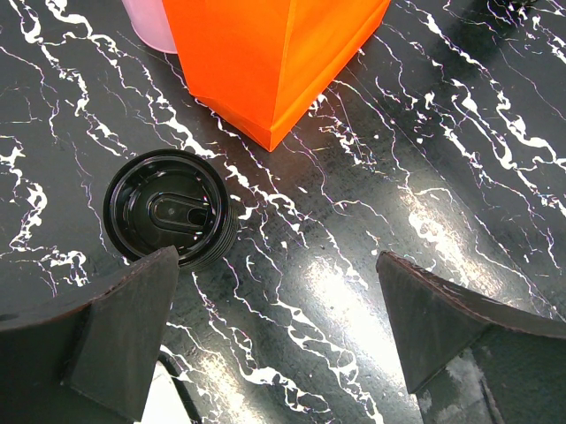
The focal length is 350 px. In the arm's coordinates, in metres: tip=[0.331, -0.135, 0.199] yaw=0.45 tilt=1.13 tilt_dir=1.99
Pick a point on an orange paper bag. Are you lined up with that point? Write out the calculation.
Orange paper bag: pixel (258, 57)
Where the gripper would land if it went straight down: (266, 286)
Offset right in the picture ≈ -0.013 m
Offset up in the picture ≈ 0.138 m
Picture right, in the arm's axes = (cos(yaw), sin(yaw)) = (cos(0.45), sin(0.45)) = (0.900, 0.435)
Picture up, in the arm's axes = (-sin(yaw), cos(yaw)) = (-0.435, 0.900)
Move = offset right · picture right + offset up · picture up = -0.013 · (0.900, 0.435) + 0.138 · (-0.435, 0.900) = (-0.072, 0.119) m
Goal = tip + move = (0.331, -0.135) + (-0.072, 0.119) = (0.259, -0.016) m
Distance to move = √((-0.072)² + 0.119²) = 0.139 m
Lined up (within 0.02 m)? 0.139 ≥ 0.02, so no
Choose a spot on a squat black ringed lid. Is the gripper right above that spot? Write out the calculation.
Squat black ringed lid: pixel (165, 199)
Where the gripper would land if it went straight down: (266, 286)
Offset right in the picture ≈ -0.082 m
Offset up in the picture ≈ 0.061 m
Picture right, in the arm's axes = (cos(yaw), sin(yaw)) = (cos(0.45), sin(0.45)) = (0.900, 0.435)
Picture up, in the arm's axes = (-sin(yaw), cos(yaw)) = (-0.435, 0.900)
Move = offset right · picture right + offset up · picture up = -0.082 · (0.900, 0.435) + 0.061 · (-0.435, 0.900) = (-0.100, 0.019) m
Goal = tip + move = (0.331, -0.135) + (-0.100, 0.019) = (0.231, -0.116) m
Distance to move = √((-0.100)² + 0.019²) = 0.102 m
Lined up (within 0.02 m)? 0.102 ≥ 0.02, so no
